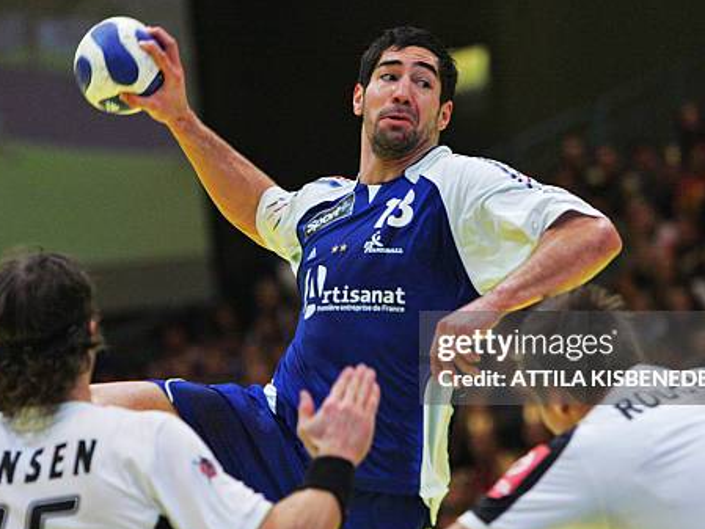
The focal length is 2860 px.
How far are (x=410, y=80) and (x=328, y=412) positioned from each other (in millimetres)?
4153

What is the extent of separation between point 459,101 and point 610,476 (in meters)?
33.5

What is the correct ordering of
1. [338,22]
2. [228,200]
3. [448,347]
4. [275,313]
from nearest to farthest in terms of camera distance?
[448,347] < [228,200] < [275,313] < [338,22]

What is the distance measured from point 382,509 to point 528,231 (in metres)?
1.40

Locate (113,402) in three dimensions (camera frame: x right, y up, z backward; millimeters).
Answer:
(-968, -560, -11580)

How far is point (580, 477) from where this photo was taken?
27.4 feet

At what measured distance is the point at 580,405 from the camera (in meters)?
9.39

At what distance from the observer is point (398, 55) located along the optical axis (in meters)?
12.7

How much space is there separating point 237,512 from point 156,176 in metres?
31.3

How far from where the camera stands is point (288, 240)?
13.1 metres

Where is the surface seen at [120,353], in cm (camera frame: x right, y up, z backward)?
(-303, -117, -3720)

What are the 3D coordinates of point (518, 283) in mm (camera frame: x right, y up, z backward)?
(622, -70, -10684)

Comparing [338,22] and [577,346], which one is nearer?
[577,346]

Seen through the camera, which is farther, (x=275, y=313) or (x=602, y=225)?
(x=275, y=313)

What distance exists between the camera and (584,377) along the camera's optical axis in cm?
991

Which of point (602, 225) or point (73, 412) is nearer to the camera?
point (73, 412)

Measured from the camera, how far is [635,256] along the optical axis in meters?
29.0

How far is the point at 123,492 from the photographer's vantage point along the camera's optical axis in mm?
8145

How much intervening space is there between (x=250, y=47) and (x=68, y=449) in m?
34.9

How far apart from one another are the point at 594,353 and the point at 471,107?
103 ft

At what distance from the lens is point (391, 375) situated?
11728 mm

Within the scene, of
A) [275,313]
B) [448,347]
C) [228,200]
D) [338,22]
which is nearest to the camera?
[448,347]

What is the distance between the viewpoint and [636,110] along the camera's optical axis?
3756cm
